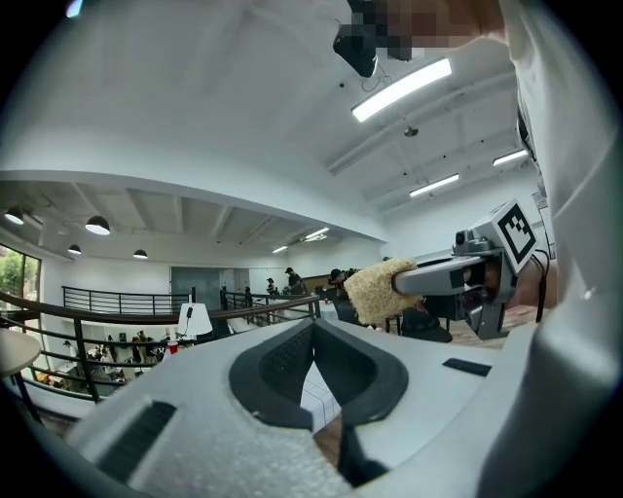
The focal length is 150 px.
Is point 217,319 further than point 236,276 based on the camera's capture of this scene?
No

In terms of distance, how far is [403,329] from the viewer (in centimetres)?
118.9

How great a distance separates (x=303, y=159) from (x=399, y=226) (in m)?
2.632

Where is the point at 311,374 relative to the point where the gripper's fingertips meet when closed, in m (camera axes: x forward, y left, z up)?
(0.521, 0.007, -0.610)

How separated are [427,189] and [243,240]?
4606 millimetres

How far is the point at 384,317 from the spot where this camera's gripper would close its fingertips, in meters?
0.094

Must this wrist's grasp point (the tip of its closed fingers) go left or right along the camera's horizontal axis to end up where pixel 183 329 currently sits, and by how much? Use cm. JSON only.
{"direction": "left", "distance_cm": 67.5}

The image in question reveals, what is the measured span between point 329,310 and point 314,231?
8.186 ft

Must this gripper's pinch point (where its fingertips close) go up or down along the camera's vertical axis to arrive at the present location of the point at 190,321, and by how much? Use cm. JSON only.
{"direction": "down", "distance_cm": 32.4}

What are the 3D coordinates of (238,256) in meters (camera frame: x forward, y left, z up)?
(4.066, 2.165, -0.230)

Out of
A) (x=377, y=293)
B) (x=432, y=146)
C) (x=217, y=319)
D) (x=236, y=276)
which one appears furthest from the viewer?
(x=236, y=276)

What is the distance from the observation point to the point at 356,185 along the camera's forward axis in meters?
2.761

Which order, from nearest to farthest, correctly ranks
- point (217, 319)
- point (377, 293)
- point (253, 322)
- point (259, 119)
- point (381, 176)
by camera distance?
point (377, 293) → point (217, 319) → point (259, 119) → point (381, 176) → point (253, 322)

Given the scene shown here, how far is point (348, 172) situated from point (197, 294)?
459.7cm

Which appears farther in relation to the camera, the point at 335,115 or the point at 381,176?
the point at 381,176

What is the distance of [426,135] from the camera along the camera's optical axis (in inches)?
61.95

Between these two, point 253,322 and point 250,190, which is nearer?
point 250,190

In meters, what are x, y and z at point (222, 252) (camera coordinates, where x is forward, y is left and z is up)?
(3.780, 2.511, -0.110)

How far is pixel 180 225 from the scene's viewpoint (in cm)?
271.9

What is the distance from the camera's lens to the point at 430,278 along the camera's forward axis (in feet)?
0.396

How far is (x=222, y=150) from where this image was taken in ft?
3.613

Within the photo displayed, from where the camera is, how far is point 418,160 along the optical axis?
6.816ft

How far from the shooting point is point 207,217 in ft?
9.665

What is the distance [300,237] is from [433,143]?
3673 mm

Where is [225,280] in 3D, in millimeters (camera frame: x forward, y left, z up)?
(3845, 2486, -928)

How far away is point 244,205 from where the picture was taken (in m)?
1.313

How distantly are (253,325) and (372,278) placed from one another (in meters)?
3.382
